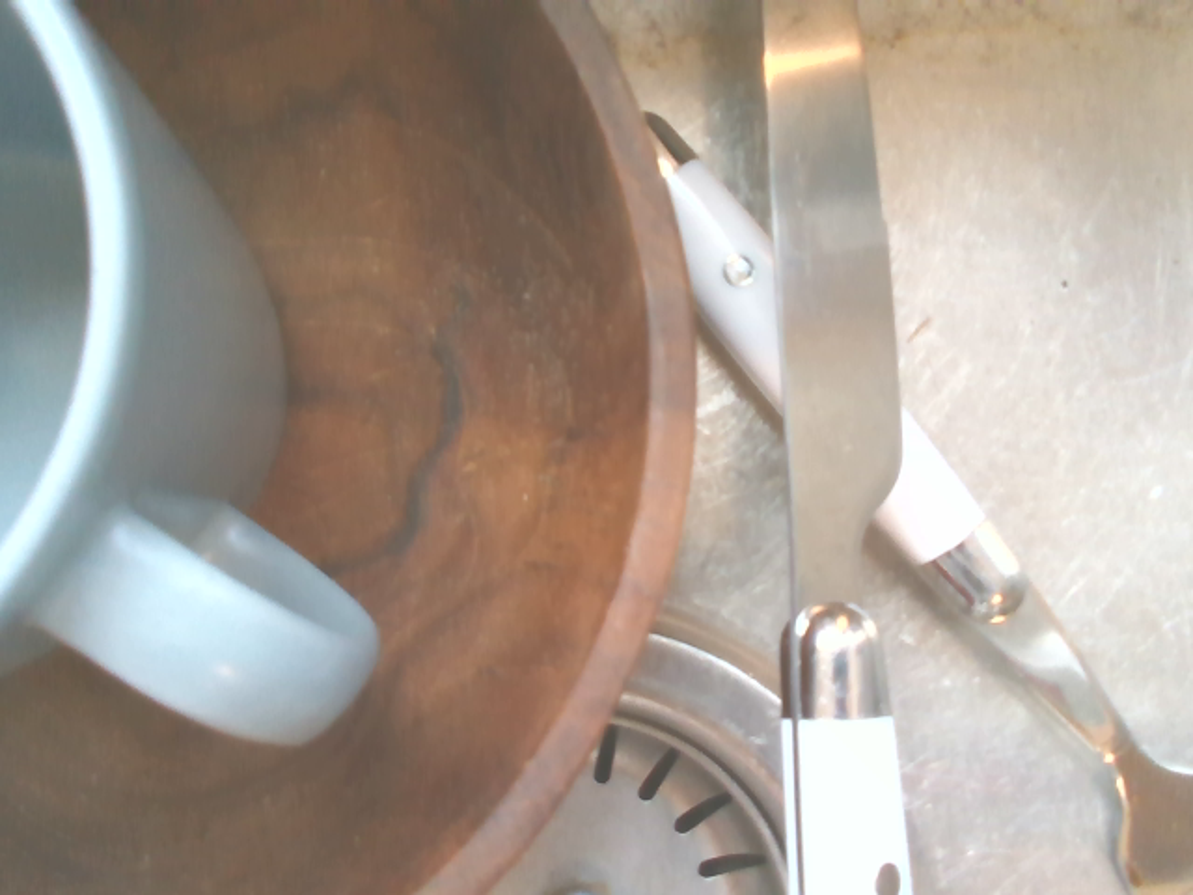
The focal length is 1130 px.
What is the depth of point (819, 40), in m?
0.169
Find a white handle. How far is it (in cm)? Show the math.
Position in the image: (220, 623)
Edges: (91, 538), (346, 707)
Apparent size = sqrt((346 - 91)**2 + (707 - 538)**2) = 306 px
Real size ~ 3.0 cm
Depth = focal length * real size / apparent size = 1130 * 3.0 / 306 = 11.1 cm
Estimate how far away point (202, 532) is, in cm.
13.5
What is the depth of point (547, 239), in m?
0.161
